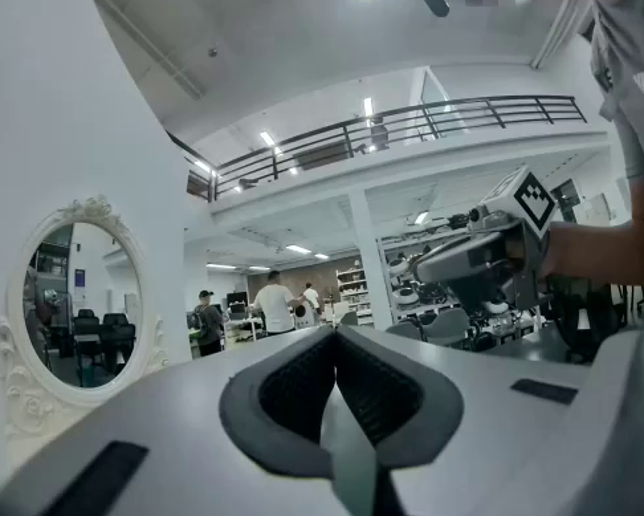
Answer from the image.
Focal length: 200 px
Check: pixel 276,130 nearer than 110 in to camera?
No
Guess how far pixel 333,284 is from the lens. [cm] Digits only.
546.5
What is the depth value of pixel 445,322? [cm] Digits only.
167.3
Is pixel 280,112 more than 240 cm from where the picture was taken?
Yes
